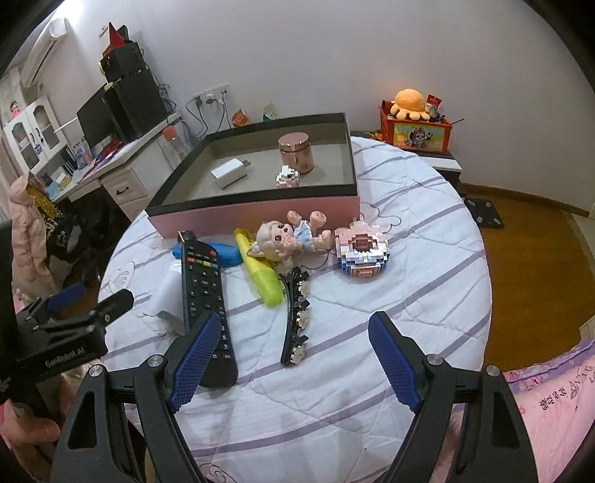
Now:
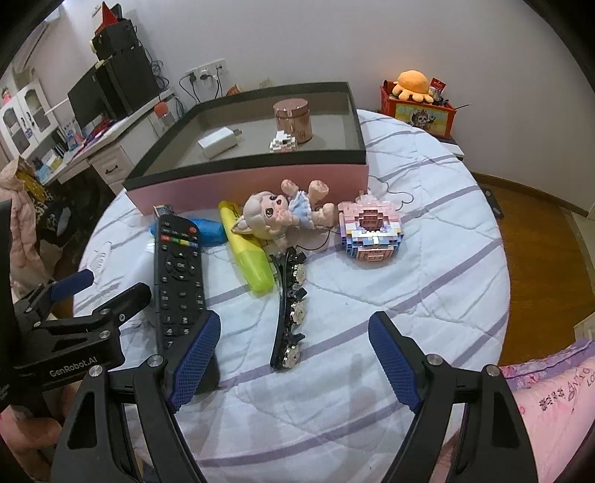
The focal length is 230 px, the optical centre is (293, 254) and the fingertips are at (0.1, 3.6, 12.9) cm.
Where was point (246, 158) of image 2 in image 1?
[256, 193]
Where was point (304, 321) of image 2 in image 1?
[308, 326]
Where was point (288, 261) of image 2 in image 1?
[294, 279]
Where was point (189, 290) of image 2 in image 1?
[212, 303]
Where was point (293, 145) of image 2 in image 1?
[296, 178]
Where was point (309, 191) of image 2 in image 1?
[310, 220]
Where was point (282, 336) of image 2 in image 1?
[290, 338]
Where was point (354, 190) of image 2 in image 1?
[348, 218]
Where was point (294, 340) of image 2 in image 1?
[300, 341]
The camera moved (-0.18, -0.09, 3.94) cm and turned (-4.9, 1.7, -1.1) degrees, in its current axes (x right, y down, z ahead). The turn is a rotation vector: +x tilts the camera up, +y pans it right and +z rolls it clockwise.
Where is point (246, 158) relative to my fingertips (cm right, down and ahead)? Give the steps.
Match in image 1: (256, 193)
Lens distortion: too large to triangulate
Depth by eye ~ 18.3 cm
Right of the camera ~ -4.0 cm
Down from the camera ~ -8.2 cm
Offset = (right, down, depth) - fingertips = (-4.0, -8.2, 18.3) - (0.1, 3.6, 12.9) = (-4.1, -11.8, 5.4) cm
Between the fingers? no
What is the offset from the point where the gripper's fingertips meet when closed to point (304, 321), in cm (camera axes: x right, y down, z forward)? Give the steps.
Match in image 1: (308, 326)
Lens distortion: too large to triangulate
Depth by eye ~ 15.5 cm
Right of the camera ~ 0.8 cm
Down from the camera ~ 4.7 cm
Offset = (right, down, depth) - fingertips = (0.8, 4.7, 15.5) - (0.1, 3.6, 12.9) = (0.7, 1.1, 2.6) cm
Between the fingers? no
